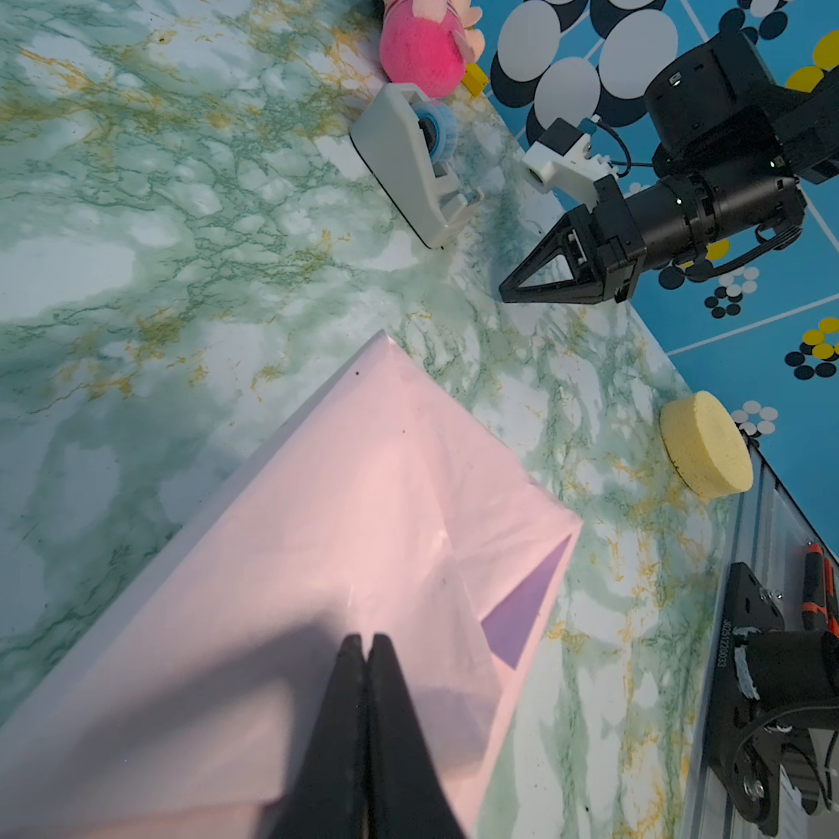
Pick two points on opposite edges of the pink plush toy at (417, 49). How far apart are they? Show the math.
Physical size ~ 9.7 cm
Edge pixels: (379, 49), (482, 49)
Apparent size = 482 - 379 = 103 px
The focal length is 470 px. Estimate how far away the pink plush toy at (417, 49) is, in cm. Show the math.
Depth = focal length * physical size / apparent size = 470 * 9.7 / 103 = 44.3 cm
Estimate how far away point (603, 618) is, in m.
0.33
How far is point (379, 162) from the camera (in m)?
0.38
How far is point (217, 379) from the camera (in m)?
0.24
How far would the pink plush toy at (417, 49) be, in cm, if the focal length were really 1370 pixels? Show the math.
Depth = focal length * physical size / apparent size = 1370 * 9.7 / 103 = 129.0 cm
